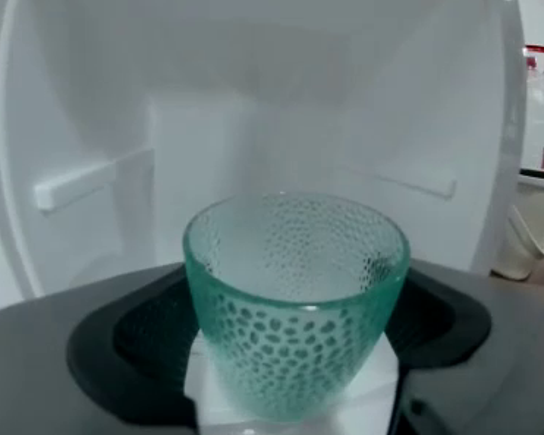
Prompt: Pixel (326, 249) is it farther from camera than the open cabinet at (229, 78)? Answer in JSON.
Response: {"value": false}

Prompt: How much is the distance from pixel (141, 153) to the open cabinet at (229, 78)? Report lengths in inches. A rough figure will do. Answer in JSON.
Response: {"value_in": 5}

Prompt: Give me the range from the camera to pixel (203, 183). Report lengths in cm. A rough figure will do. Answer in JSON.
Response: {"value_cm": 24}

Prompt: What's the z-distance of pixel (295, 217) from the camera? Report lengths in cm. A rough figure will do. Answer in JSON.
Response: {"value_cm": 11}

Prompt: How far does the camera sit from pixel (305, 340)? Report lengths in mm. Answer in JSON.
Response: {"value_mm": 58}

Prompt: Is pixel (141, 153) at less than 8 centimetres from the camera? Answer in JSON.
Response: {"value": false}

